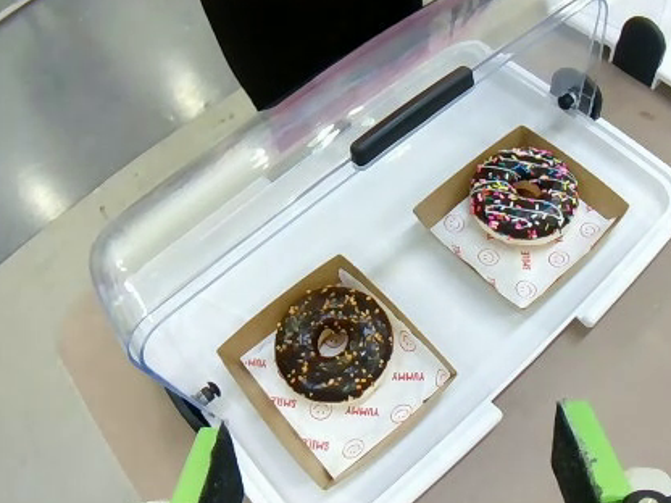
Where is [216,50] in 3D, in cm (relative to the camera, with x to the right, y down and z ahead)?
(-45.6, -75.5, 209.0)

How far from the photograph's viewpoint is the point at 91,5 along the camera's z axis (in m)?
2.449

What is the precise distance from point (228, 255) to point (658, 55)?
1.613 feet

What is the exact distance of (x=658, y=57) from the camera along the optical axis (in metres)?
0.523

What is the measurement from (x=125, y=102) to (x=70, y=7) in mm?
941

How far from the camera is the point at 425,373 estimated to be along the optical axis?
1.454 feet

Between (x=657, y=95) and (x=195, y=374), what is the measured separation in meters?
0.542

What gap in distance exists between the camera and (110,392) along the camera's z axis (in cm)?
48.3

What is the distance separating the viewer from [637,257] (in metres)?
0.441

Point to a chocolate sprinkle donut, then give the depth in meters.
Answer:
[521, 195], 0.469 meters

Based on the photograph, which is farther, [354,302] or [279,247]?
[279,247]

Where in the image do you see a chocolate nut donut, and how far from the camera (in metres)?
(333, 339), 0.463 metres

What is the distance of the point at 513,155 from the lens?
0.487 metres

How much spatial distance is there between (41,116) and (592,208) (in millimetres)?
2195

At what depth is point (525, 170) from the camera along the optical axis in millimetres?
478

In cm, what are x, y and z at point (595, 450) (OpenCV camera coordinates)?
(5.3, 4.2, 10.8)

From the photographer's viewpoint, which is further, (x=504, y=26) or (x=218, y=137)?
(x=218, y=137)

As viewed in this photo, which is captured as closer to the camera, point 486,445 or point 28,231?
point 486,445

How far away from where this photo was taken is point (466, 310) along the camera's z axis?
46.4cm
